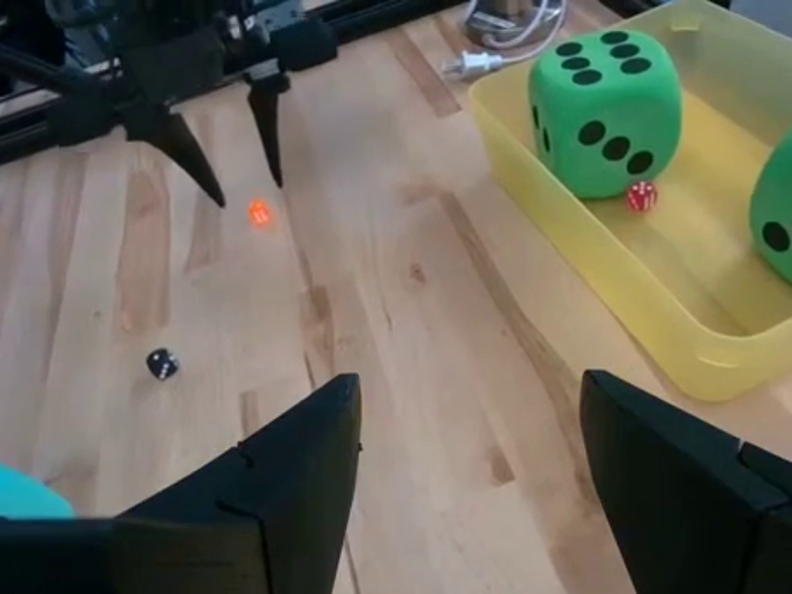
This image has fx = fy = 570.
### To crop the green die at (603, 80) out of this picture while leaving the tiny black cube at (162, 362) in, which edge, left or right, should the crop come from?
A: left
B: right
B: right

### If the goal is to get the tiny black cube at (162, 362) nearer the photo's vertical midline, should I tap its left or right side?
A: left
B: right
A: left

### If someone slid the green die at (603, 80) farther out on the gripper's same side, would it move left or right as seen by the camera?
A: left
B: right
B: right

